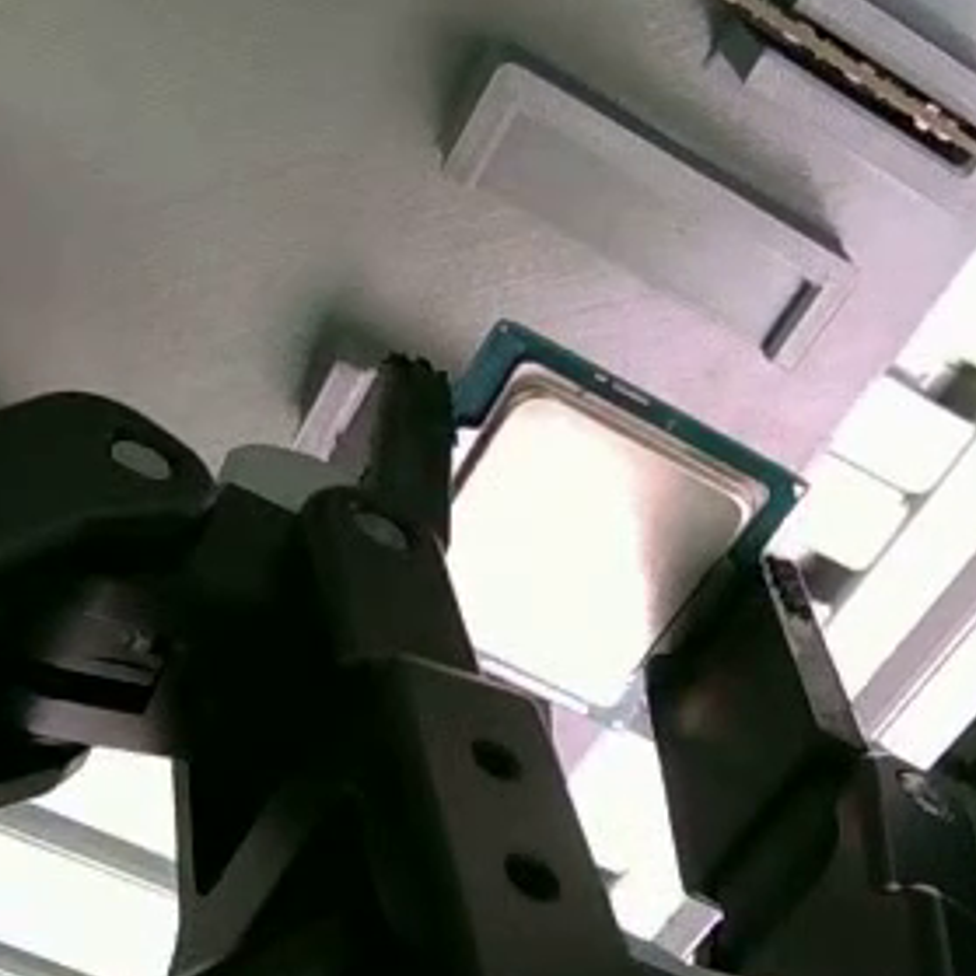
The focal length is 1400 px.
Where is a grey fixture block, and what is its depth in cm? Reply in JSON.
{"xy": [540, 141], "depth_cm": 18.4}
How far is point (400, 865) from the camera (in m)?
0.080
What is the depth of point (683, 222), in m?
0.191
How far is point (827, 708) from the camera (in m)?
0.132
